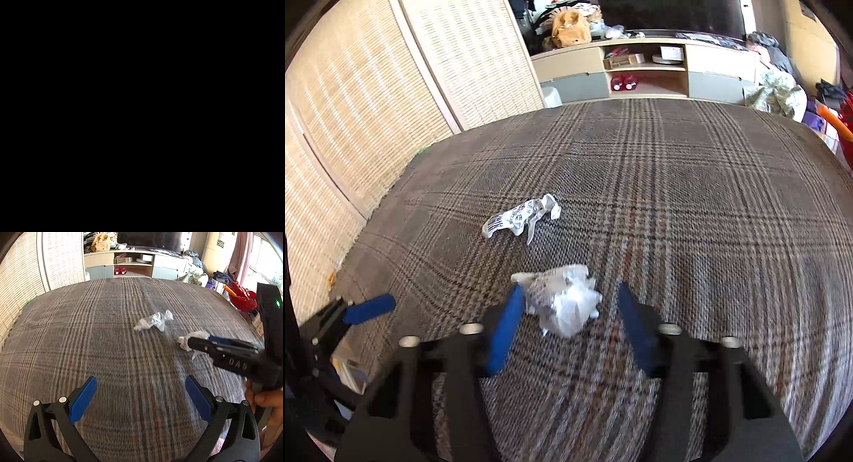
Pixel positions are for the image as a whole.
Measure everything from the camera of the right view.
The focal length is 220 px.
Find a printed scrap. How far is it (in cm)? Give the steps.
Pixel: (521, 218)
Edge pixels: (514, 207), (531, 242)
Apparent size = √((531 - 514)² + (242 - 207)²) = 39 px
Physical size ≈ 3.1 cm
Depth = focal length · physical size / apparent size = 220 · 3.1 / 39 = 17.5 cm
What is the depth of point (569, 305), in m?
0.10
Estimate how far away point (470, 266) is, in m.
0.18
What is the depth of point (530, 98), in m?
0.84
